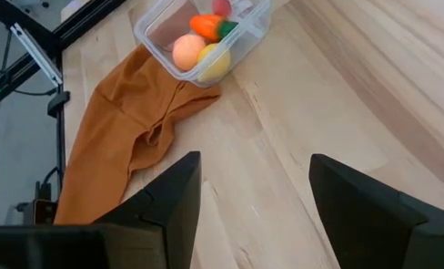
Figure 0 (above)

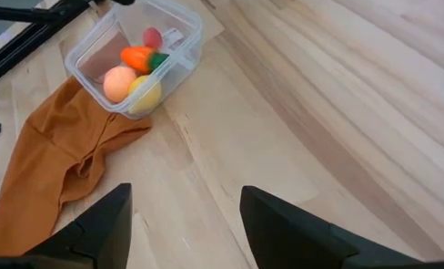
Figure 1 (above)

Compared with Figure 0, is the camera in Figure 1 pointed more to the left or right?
Right.

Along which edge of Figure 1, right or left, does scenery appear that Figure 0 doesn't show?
Right.

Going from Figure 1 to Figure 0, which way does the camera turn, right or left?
Left.

